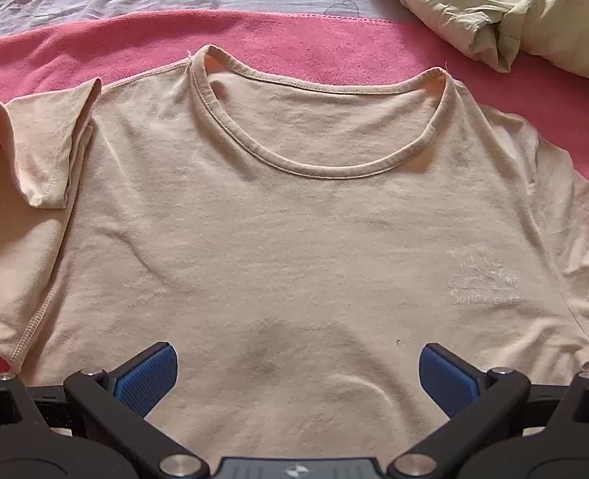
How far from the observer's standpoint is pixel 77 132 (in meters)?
0.215

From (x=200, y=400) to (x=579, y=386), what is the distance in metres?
0.173

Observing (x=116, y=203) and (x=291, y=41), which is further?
(x=291, y=41)

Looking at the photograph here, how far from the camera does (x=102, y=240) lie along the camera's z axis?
0.698 feet

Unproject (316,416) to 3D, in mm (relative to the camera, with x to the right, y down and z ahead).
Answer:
(11, 91, 193)

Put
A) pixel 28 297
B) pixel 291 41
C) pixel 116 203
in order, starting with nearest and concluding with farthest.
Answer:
pixel 28 297
pixel 116 203
pixel 291 41

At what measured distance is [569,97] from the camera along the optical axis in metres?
0.287

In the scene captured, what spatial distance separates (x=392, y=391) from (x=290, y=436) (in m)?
0.059

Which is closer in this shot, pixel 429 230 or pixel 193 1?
pixel 429 230

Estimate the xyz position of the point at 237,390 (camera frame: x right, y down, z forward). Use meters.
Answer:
(-0.029, 0.077, 0.194)

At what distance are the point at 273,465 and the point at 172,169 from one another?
199mm

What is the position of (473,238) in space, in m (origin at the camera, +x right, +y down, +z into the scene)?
(0.111, -0.001, 0.231)

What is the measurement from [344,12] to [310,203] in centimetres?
18.3

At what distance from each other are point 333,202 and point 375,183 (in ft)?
0.097

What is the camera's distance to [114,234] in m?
0.214

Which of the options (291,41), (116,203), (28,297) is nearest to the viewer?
(28,297)

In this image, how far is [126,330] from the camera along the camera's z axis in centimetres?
19.8

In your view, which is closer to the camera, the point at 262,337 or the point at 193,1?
the point at 262,337

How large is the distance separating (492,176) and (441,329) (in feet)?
0.373

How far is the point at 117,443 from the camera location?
0.212ft

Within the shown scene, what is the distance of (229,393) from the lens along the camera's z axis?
0.193m

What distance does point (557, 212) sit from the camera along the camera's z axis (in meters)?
0.246

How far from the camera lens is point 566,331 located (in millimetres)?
211
